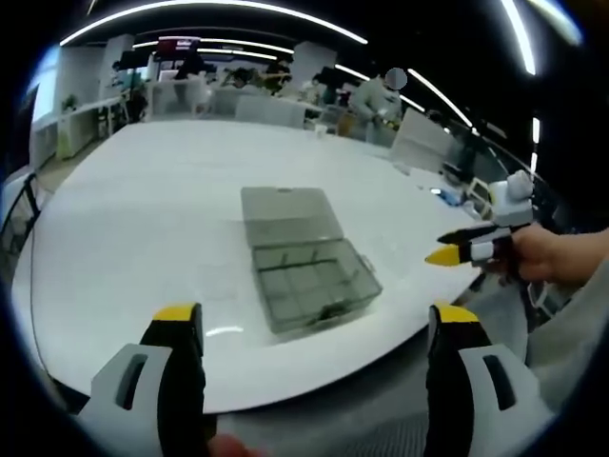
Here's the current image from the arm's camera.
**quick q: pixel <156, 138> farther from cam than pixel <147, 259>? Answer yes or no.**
Yes

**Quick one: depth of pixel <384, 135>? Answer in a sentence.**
It's about 1523 mm away.

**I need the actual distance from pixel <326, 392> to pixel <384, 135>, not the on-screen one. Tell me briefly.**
Approximately 1740 mm.

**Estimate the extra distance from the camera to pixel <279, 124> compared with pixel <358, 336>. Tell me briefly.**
About 908 mm.

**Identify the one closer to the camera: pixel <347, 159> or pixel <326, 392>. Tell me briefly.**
Pixel <326, 392>, by the look of it.

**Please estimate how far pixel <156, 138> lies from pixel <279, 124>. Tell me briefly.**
756 mm

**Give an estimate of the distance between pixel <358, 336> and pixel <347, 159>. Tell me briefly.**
Looks like 803 mm.

